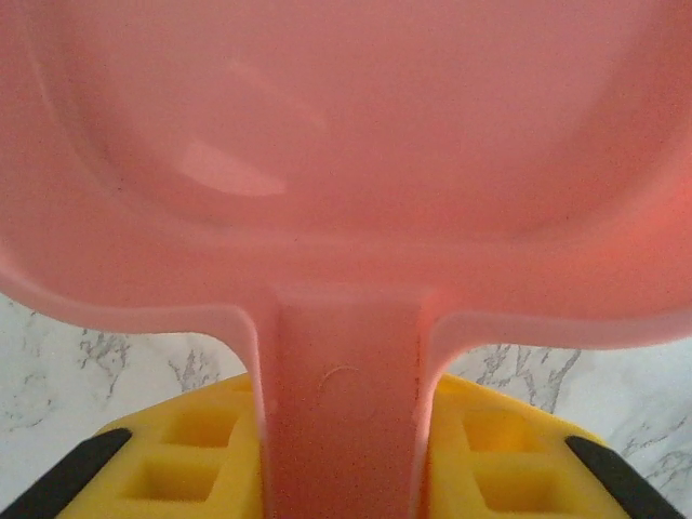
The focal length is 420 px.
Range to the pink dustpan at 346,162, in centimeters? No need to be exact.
about 9 centimeters
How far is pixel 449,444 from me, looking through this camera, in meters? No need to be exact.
about 0.06 meters
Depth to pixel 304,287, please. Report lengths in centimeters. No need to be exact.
about 7 centimeters
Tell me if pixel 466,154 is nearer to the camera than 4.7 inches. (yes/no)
yes
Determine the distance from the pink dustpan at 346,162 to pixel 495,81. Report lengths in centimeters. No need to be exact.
about 3 centimeters
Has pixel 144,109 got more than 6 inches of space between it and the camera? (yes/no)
no
